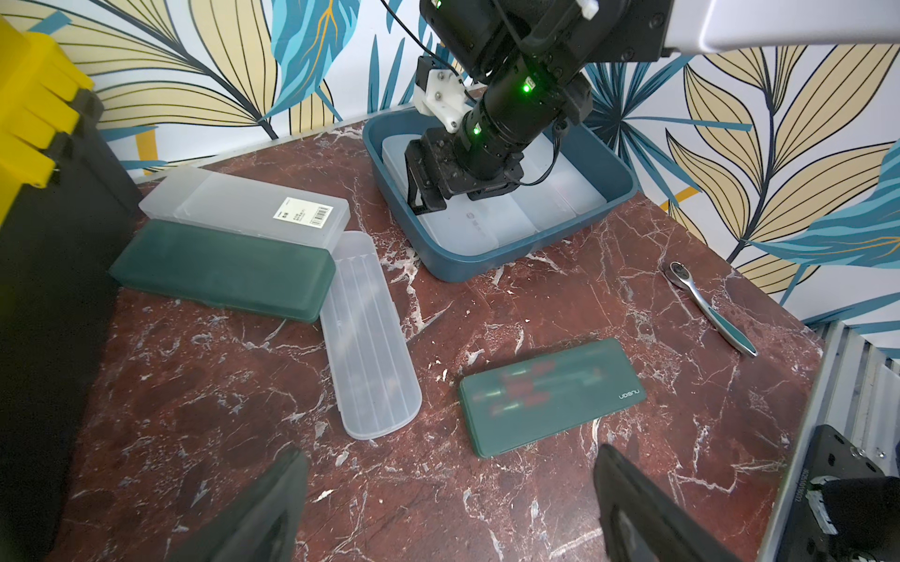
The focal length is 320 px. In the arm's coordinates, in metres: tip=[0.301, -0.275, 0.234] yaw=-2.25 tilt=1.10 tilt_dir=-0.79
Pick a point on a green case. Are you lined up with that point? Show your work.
Green case: at (526, 401)
Going straight down, the gripper lands at: (395, 497)
Gap right in the picture ~ 0.120 m
Gap up in the picture ~ 0.074 m
Picture right, in the arm's axes = (cos(yaw), sin(yaw)) = (cos(-2.25), sin(-2.25)) = (-0.628, -0.778)
Picture up, in the arm's axes = (-sin(yaw), cos(yaw)) = (0.778, -0.628)
Move = gap right * picture right + gap up * picture up = 0.120 * (-0.628, -0.778) + 0.074 * (0.778, -0.628) = (-0.018, -0.140) m
Goal = tip + move = (0.301, -0.275) + (-0.018, -0.140) = (0.283, -0.415) m
Distance to move = sqrt((-0.018)**2 + (-0.140)**2) = 0.141 m
Lined up (within 0.02 m)? 0.141 >= 0.02, so no
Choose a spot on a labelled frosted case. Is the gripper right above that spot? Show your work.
Labelled frosted case: at (201, 197)
Going straight down, the gripper lands at: (395, 497)
Gap right in the picture ~ -0.244 m
Gap up in the picture ~ 0.264 m
Picture right, in the arm's axes = (cos(yaw), sin(yaw)) = (cos(-2.25), sin(-2.25)) = (-0.628, -0.778)
Picture up, in the arm's axes = (-sin(yaw), cos(yaw)) = (0.778, -0.628)
Move = gap right * picture right + gap up * picture up = -0.244 * (-0.628, -0.778) + 0.264 * (0.778, -0.628) = (0.359, 0.024) m
Goal = tip + move = (0.301, -0.275) + (0.359, 0.024) = (0.660, -0.251) m
Distance to move = sqrt(0.359**2 + 0.024**2) = 0.360 m
Lined up (within 0.02 m)? 0.360 >= 0.02, so no
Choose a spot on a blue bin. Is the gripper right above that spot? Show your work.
Blue bin: at (454, 268)
Going straight down, the gripper lands at: (395, 497)
Gap right in the picture ~ 0.044 m
Gap up in the picture ~ 0.199 m
Picture right, in the arm's axes = (cos(yaw), sin(yaw)) = (cos(-2.25), sin(-2.25)) = (-0.628, -0.778)
Picture up, in the arm's axes = (-sin(yaw), cos(yaw)) = (0.778, -0.628)
Move = gap right * picture right + gap up * picture up = 0.044 * (-0.628, -0.778) + 0.199 * (0.778, -0.628) = (0.127, -0.159) m
Goal = tip + move = (0.301, -0.275) + (0.127, -0.159) = (0.428, -0.434) m
Distance to move = sqrt(0.127**2 + (-0.159)**2) = 0.203 m
Lined up (within 0.02 m)? 0.203 >= 0.02, so no
